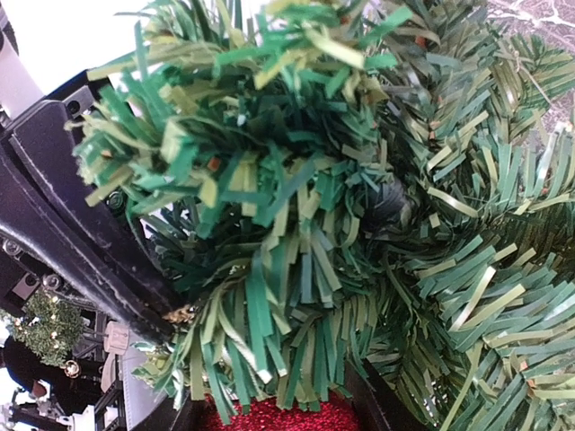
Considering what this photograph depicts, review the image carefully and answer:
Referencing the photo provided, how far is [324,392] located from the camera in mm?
63

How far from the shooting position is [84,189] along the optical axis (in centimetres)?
6.1

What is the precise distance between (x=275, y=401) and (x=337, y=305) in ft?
0.09

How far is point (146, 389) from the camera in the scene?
1.886 ft

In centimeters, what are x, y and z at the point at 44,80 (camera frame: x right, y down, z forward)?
(-43.4, -25.1, 41.5)

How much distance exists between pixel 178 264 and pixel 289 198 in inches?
1.16

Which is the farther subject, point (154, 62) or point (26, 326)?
point (26, 326)

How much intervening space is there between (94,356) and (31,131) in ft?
11.73

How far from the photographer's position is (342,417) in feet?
0.20

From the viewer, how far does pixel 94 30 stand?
40.3 centimetres

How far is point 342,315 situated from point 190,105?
0.194 feet

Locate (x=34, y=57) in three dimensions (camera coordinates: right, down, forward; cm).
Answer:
(-44.4, -28.8, 38.2)

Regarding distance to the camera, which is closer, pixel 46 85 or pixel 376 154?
pixel 376 154

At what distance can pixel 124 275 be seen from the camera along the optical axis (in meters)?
0.06

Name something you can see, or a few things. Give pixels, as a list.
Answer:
- branches [283, 350]

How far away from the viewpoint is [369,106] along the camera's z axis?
6.0cm

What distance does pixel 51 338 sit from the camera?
1.877 feet

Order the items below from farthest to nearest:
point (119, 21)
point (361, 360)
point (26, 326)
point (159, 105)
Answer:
1. point (26, 326)
2. point (119, 21)
3. point (361, 360)
4. point (159, 105)
